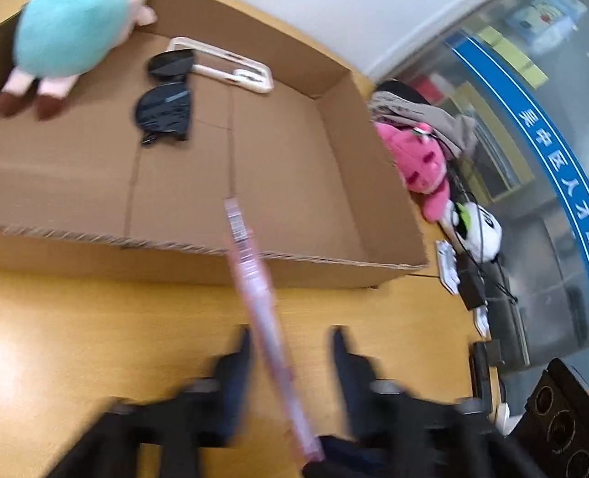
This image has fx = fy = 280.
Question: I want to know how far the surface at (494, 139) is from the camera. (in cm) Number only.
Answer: 65.1

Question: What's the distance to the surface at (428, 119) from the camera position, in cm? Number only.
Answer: 53.4

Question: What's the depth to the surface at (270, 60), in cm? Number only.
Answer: 35.7

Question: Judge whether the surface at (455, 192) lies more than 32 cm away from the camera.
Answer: yep

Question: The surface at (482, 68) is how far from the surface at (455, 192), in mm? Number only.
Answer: 468

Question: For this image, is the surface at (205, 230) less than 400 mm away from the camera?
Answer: yep

